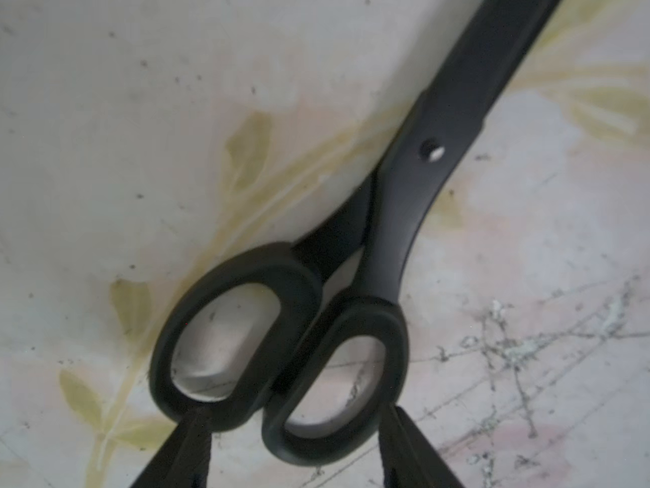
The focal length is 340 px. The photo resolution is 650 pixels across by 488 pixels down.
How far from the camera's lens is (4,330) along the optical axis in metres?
0.097

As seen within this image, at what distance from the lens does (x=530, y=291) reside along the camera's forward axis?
0.097 metres

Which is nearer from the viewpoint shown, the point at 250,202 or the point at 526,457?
the point at 250,202

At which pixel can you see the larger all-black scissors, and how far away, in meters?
[419,177], 0.080 meters

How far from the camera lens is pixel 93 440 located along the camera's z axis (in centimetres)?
11.9

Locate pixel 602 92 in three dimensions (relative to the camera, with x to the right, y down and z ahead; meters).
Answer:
(0.058, -0.030, 0.076)

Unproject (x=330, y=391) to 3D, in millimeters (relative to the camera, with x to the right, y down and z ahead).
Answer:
(1, 44, 111)

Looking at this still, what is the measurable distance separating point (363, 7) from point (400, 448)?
3.71 inches

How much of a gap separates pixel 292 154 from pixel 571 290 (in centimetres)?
8.1

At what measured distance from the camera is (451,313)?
0.099 m

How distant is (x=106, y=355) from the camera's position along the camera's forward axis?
0.102 m

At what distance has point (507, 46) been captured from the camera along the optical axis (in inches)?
2.75

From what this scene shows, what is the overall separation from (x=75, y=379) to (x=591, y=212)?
157 millimetres

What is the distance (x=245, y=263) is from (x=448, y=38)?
0.066 m

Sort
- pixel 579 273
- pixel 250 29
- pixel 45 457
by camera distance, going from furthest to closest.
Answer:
pixel 45 457, pixel 579 273, pixel 250 29

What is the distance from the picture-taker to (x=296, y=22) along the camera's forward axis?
6.8 cm

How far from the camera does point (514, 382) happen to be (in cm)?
11.1

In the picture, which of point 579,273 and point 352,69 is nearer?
point 352,69
